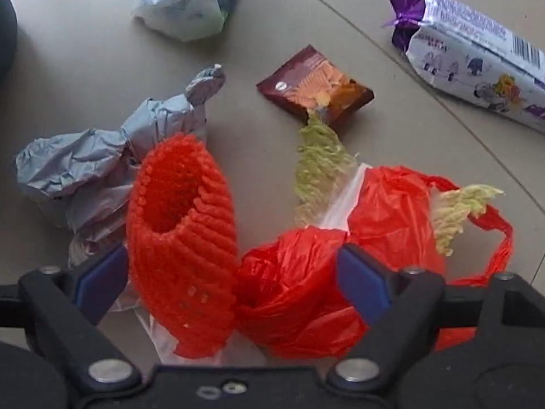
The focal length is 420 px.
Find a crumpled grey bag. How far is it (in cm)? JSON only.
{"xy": [99, 163], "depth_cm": 20.8}
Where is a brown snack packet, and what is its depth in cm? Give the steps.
Pixel: (316, 87)
Edges: (280, 66), (349, 116)
Size in pixels = sqrt((349 - 280)^2 + (116 - 66)^2) = 85 px
Actual size: about 5.9 cm
Depth = focal length * actual size / size in pixels = 420 * 5.9 / 85 = 29.2 cm
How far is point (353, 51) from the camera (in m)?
0.30
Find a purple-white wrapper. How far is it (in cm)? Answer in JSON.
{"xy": [487, 57], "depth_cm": 26.7}
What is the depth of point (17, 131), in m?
0.26
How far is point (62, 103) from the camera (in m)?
0.27
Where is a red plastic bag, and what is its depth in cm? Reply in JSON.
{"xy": [395, 217], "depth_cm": 19.3}
